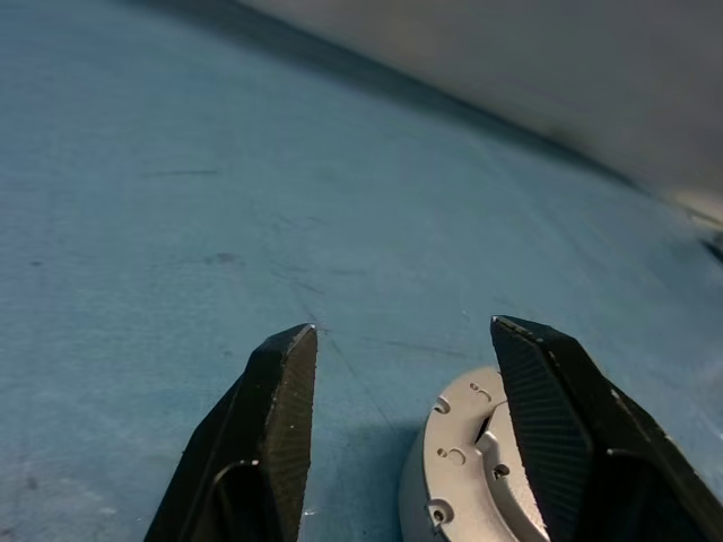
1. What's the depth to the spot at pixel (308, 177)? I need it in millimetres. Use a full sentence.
The distance between the lens and the spot at pixel (308, 177) is 290 millimetres.
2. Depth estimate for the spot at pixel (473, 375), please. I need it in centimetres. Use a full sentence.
From the viewpoint of this photo, the spot at pixel (473, 375) is 18.5 centimetres away.
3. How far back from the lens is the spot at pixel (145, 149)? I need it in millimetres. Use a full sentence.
Measured from the camera, the spot at pixel (145, 149) is 233 millimetres away.
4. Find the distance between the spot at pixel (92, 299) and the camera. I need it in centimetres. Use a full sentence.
In camera coordinates, the spot at pixel (92, 299) has a depth of 16.4 centimetres.
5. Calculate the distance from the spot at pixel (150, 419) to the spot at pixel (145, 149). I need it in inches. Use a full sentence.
Measured in 3D, the distance from the spot at pixel (150, 419) to the spot at pixel (145, 149) is 5.9 inches.
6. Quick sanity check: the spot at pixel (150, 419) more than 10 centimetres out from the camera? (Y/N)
Y
